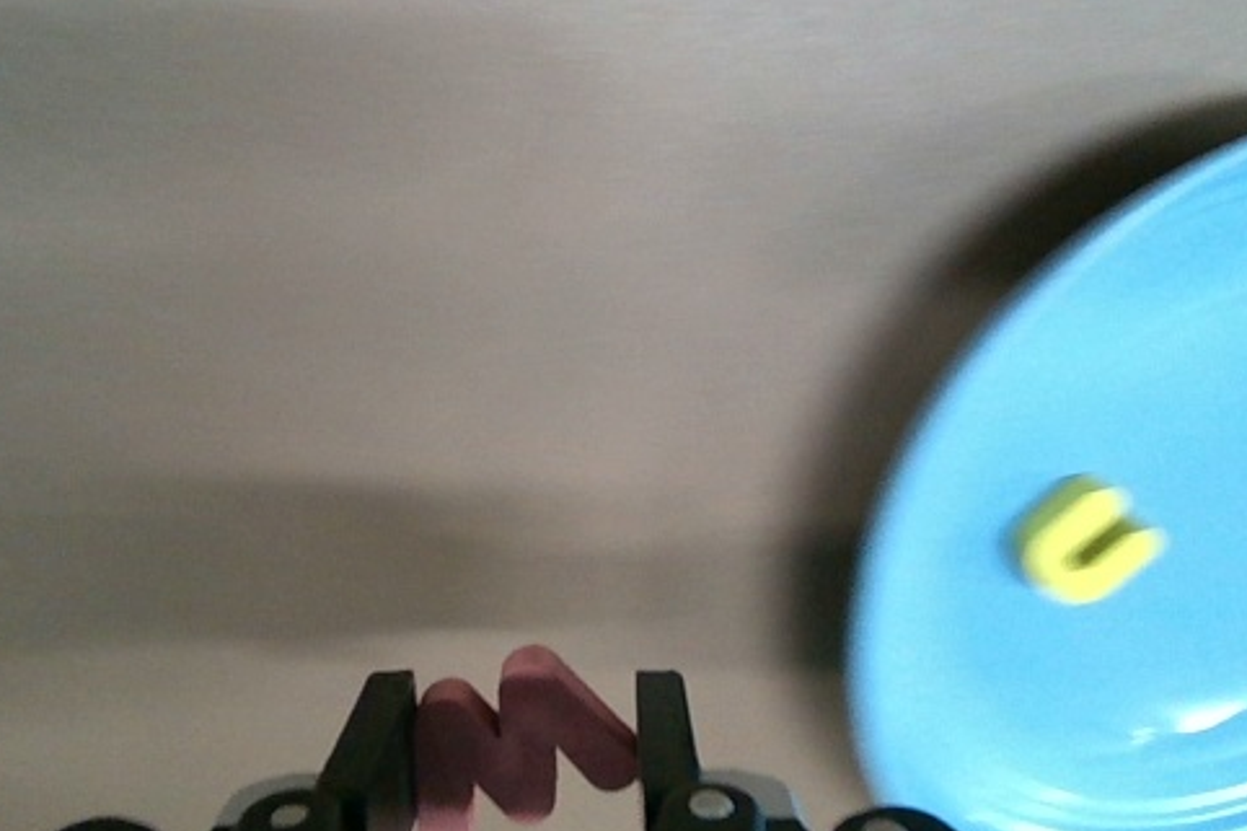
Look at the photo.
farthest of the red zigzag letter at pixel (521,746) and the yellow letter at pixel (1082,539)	The yellow letter.
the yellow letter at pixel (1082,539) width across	3 cm.
